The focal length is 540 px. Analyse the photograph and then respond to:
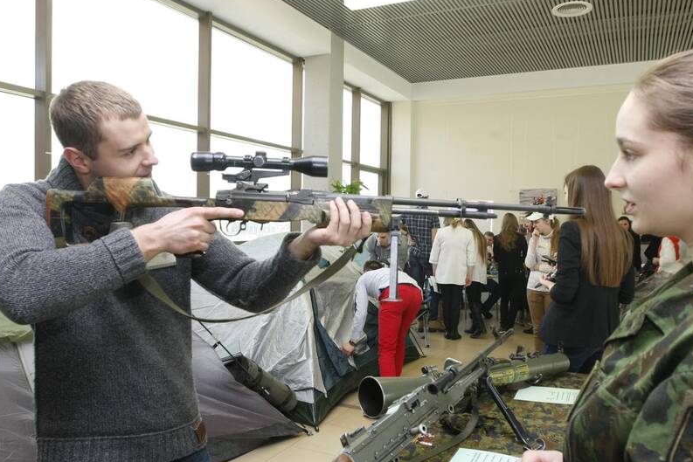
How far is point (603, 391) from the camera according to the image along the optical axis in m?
0.67

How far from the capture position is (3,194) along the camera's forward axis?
3.73 feet

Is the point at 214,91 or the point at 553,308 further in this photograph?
the point at 214,91

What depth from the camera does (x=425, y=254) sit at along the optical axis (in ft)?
24.8

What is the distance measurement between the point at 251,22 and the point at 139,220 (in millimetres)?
5815

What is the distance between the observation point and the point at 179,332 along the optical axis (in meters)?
1.27

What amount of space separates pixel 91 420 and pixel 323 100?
681 cm

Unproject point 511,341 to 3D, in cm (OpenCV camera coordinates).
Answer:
(194, 129, 620)

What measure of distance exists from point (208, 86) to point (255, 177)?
201 inches

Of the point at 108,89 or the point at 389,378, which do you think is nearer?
the point at 108,89

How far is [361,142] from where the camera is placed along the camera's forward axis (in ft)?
31.5

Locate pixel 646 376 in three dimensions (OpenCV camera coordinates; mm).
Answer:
(353, 172, 614)

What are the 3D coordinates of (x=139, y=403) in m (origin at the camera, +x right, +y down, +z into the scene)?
(-0.43, 0.36, 1.15)

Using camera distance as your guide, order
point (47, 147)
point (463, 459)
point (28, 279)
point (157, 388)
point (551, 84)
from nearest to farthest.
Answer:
point (28, 279), point (157, 388), point (463, 459), point (47, 147), point (551, 84)

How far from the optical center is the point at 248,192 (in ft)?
4.72

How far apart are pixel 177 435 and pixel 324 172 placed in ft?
2.23

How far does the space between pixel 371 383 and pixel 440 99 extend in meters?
9.15

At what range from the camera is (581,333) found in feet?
7.84

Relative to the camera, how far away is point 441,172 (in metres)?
9.97

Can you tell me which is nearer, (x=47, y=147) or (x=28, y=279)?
(x=28, y=279)

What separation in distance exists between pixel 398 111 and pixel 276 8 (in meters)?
4.14

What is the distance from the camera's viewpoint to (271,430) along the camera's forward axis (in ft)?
10.9

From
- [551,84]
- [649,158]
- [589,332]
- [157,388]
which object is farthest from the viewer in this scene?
[551,84]
